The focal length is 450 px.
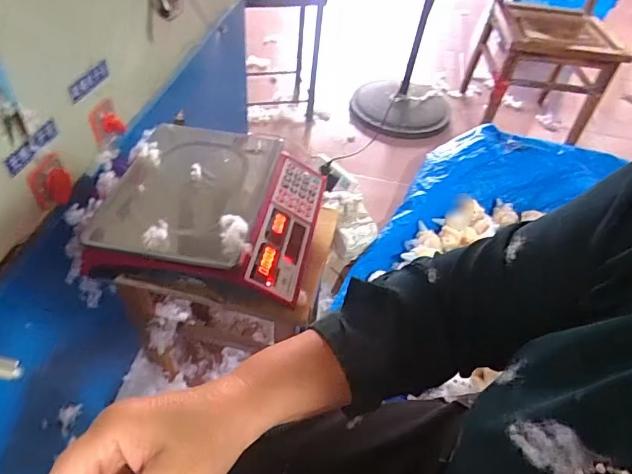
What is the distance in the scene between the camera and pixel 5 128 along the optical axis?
517mm

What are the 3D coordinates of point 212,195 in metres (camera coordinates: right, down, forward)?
(-0.162, -0.065, 0.705)

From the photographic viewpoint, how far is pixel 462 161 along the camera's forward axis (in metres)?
1.530

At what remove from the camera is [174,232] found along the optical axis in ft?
2.077

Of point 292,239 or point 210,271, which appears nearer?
point 210,271

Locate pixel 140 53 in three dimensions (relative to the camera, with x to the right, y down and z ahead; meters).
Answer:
(-0.311, -0.324, 0.797)

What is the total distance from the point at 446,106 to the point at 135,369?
1611 mm

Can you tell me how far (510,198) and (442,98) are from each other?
69.2 cm

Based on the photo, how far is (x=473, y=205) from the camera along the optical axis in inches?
58.38

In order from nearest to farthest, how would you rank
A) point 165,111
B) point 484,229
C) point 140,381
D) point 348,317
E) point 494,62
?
point 348,317
point 140,381
point 484,229
point 165,111
point 494,62

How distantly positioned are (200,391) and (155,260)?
1.269 feet

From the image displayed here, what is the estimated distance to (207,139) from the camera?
0.773m

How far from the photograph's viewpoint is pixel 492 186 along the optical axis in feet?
4.966

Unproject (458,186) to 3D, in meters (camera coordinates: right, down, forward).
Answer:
(0.471, -0.166, 1.487)

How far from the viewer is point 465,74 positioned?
2.084 m

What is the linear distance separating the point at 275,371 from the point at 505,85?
1675 millimetres

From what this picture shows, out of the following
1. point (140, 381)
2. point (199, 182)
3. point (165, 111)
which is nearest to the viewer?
point (199, 182)

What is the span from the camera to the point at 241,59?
4.876 feet

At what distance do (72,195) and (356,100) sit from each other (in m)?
1.408

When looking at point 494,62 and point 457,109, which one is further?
point 494,62

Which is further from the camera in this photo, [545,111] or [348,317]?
[545,111]

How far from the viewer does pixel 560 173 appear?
1.534 meters

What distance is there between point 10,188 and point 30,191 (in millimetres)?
32
